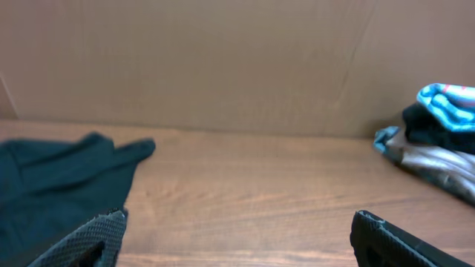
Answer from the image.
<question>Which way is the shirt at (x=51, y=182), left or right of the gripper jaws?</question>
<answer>left</answer>
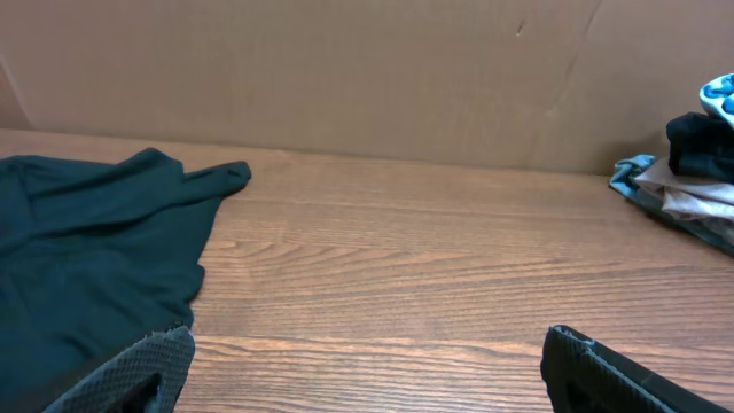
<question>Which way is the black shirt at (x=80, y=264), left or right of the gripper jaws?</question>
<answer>left</answer>
